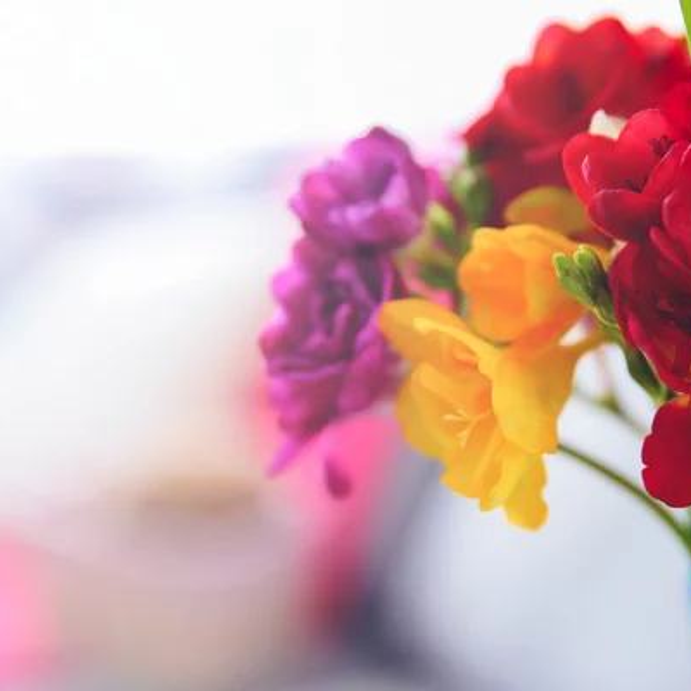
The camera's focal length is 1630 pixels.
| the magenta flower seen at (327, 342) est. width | 42 mm. |
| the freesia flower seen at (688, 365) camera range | 428 mm. |
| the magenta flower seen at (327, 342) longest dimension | 69 mm. |
